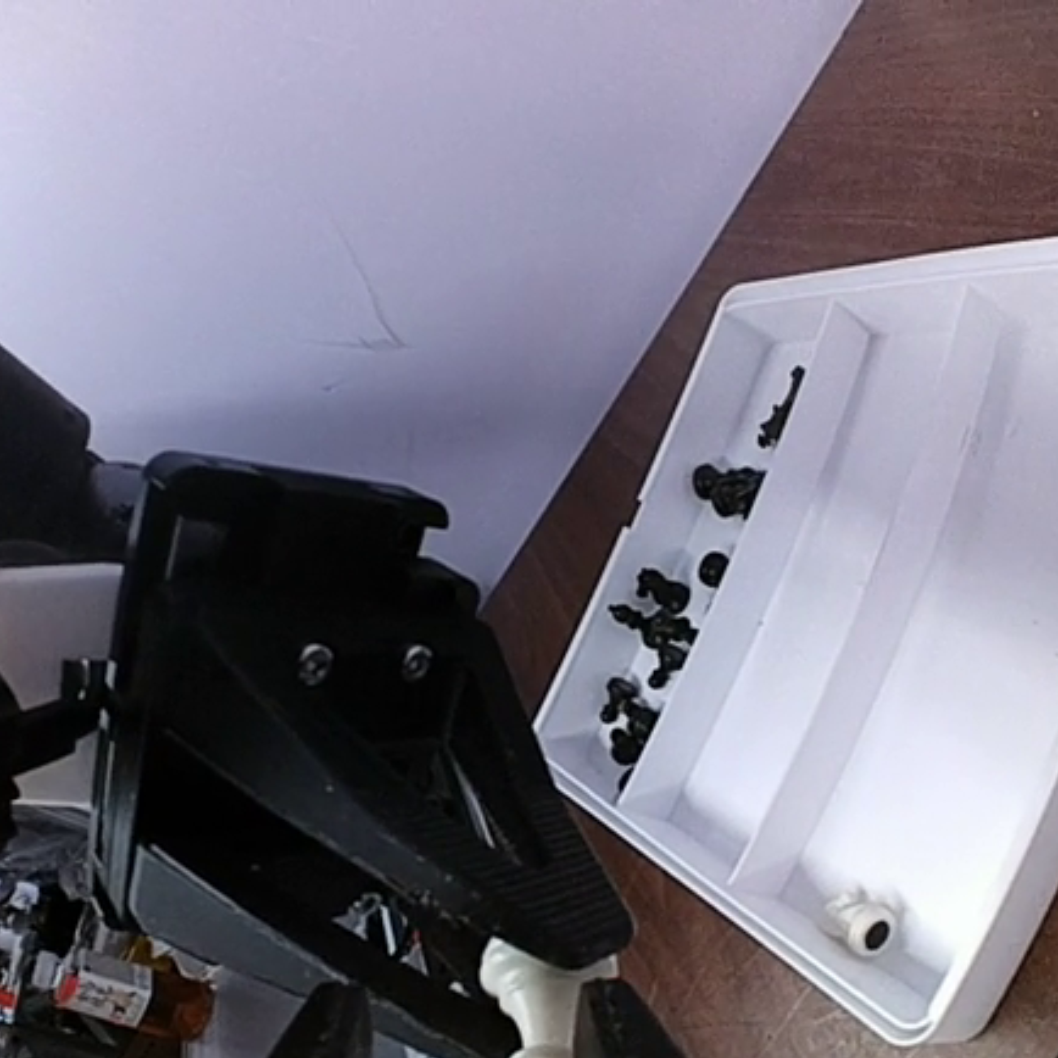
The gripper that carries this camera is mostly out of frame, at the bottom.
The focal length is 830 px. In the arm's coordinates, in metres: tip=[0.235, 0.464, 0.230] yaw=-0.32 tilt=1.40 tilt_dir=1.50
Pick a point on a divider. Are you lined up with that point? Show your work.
Divider: pixel (903, 559)
Spot straight below the gripper: (557, 1036)
Gap right in the picture ~ 0.025 m
Gap up in the picture ~ 0.191 m
Picture right, in the arm's axes = (cos(yaw), sin(yaw)) = (cos(-0.32), sin(-0.32)) = (0.949, -0.315)
Picture up, in the arm's axes = (-sin(yaw), cos(yaw)) = (0.315, 0.949)
Move = gap right * picture right + gap up * picture up = 0.025 * (0.949, -0.315) + 0.191 * (0.315, 0.949) = (0.084, 0.173) m
Goal = tip + move = (0.235, 0.464) + (0.084, 0.173) = (0.319, 0.637) m
Distance to move = sqrt(0.084**2 + 0.173**2) = 0.192 m
Lined up (within 0.02 m)? 0.192 >= 0.02, so no
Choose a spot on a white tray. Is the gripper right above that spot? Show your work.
White tray: pixel (898, 700)
Spot straight below the gripper: (557, 1036)
Gap right in the picture ~ -0.007 m (as if seen from straight overhead; perspective puts the point's pixel right of the landing spot)
Gap up in the picture ~ 0.148 m
Picture right, in the arm's axes = (cos(yaw), sin(yaw)) = (cos(-0.32), sin(-0.32)) = (0.949, -0.315)
Picture up, in the arm's axes = (-sin(yaw), cos(yaw)) = (0.315, 0.949)
Move = gap right * picture right + gap up * picture up = -0.007 * (0.949, -0.315) + 0.148 * (0.315, 0.949) = (0.040, 0.143) m
Goal = tip + move = (0.235, 0.464) + (0.040, 0.143) = (0.275, 0.607) m
Distance to move = sqrt(0.040**2 + 0.143**2) = 0.148 m
Lined up (within 0.02 m)? 0.148 >= 0.02, so no
